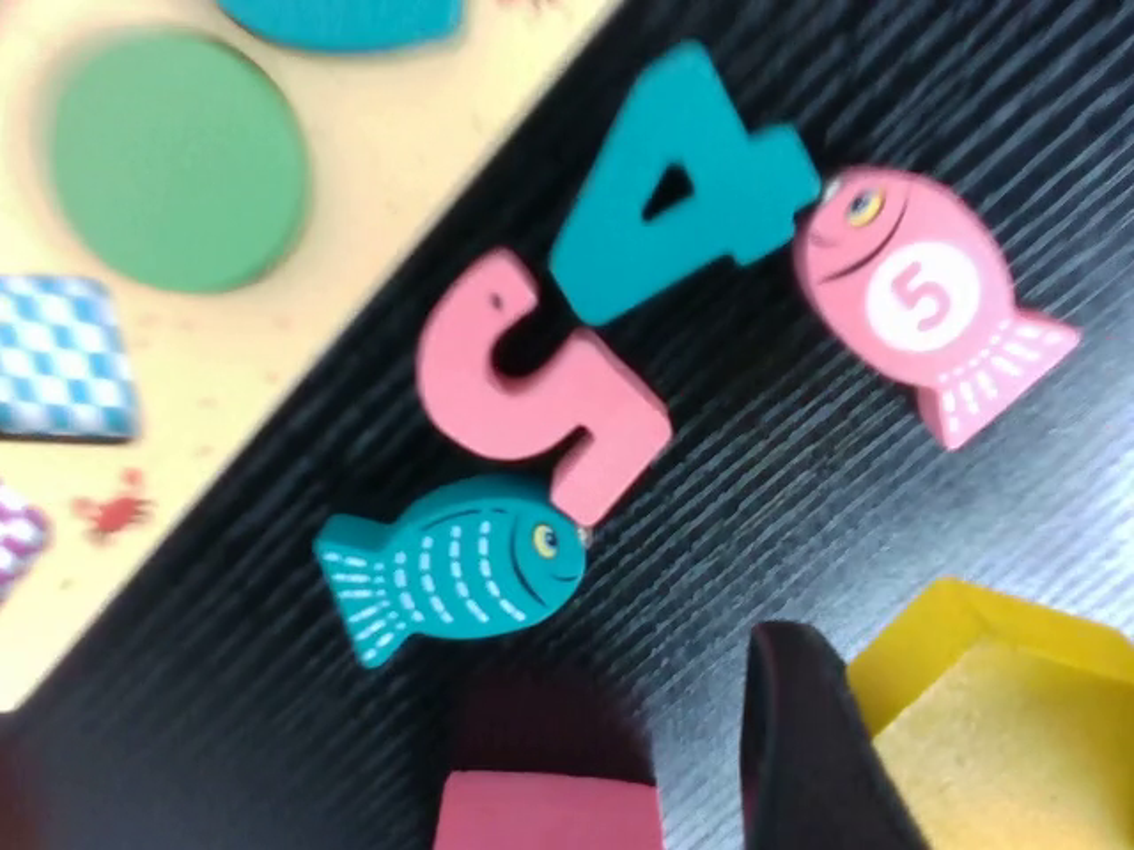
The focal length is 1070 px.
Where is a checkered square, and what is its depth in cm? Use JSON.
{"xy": [64, 367], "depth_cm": 15.6}
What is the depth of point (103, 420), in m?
0.16
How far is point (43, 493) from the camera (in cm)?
16.1
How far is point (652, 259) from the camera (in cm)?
14.5
